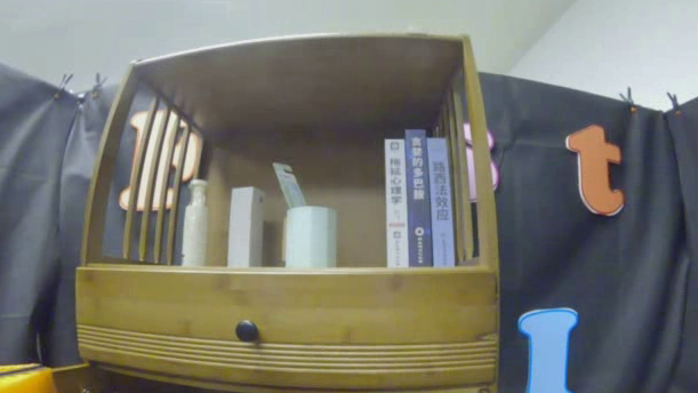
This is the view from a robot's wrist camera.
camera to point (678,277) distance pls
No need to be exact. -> Somewhere near 60 cm.
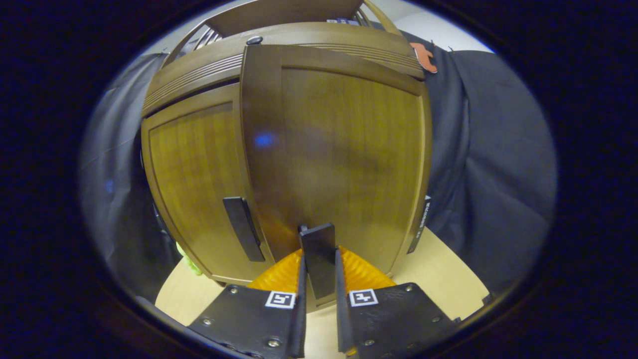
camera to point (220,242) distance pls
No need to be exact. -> Somewhere near 17 cm.
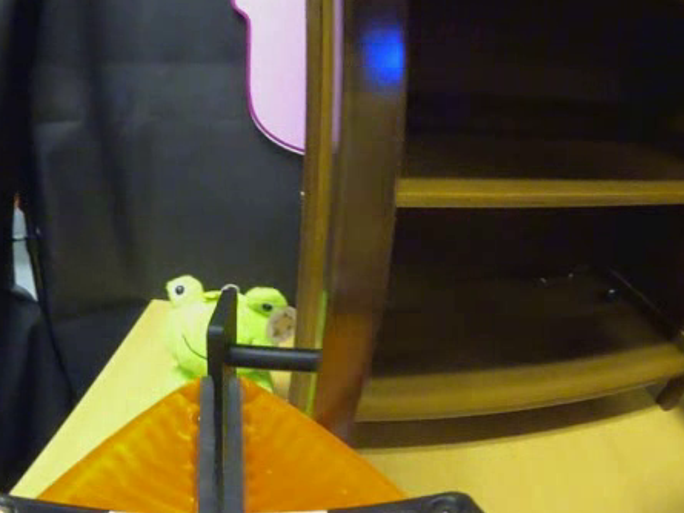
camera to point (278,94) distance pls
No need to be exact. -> Somewhere near 70 cm.
